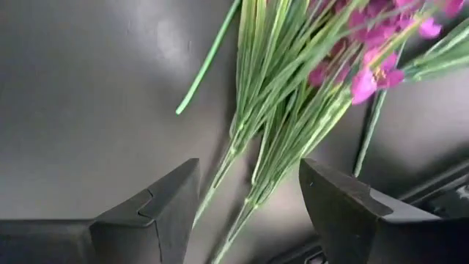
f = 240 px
<question>To slide the magenta blossom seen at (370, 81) toward the centre of the photo, which side of it should I push, right or left?</question>
<answer>right</answer>
<question>Starting from the middle of the photo, should the arm slide right or left to avoid the magenta blossom?</question>
<answer>left</answer>
